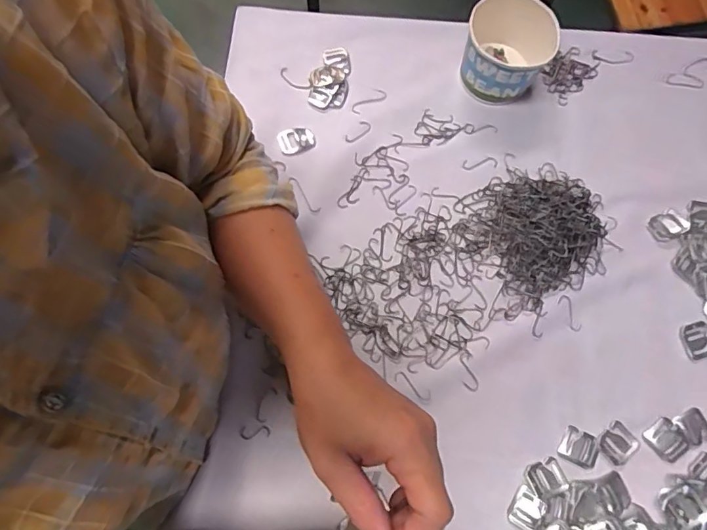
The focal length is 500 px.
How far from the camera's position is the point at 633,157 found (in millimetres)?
546

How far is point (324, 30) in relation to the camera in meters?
0.59

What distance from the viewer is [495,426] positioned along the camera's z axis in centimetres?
46.8

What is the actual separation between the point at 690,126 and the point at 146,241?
1.931ft

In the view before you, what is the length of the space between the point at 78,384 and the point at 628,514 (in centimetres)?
46.3

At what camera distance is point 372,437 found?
262 millimetres

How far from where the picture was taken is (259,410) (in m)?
0.47

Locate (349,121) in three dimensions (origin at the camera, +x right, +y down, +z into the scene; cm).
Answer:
(-0.5, -16.0, 55.5)

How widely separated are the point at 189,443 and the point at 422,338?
0.760 feet

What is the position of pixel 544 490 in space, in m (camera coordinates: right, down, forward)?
(0.173, 0.204, 0.449)

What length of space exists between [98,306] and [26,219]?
0.198 feet

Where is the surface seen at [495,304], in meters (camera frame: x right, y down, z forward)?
(0.144, 0.040, 0.502)

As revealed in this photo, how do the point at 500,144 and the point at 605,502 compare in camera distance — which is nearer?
the point at 605,502

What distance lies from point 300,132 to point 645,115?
15.47 inches

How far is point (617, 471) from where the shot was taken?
1.503 feet

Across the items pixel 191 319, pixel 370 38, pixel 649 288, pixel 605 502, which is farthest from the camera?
pixel 370 38

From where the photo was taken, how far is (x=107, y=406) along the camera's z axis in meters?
0.26

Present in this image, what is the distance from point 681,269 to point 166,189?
50.5 centimetres

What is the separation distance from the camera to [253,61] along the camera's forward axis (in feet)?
1.91

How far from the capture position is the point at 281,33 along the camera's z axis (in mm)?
592

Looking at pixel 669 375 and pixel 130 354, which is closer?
pixel 130 354

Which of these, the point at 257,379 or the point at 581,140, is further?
the point at 581,140

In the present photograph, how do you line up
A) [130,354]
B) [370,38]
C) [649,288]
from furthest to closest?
[370,38] → [649,288] → [130,354]
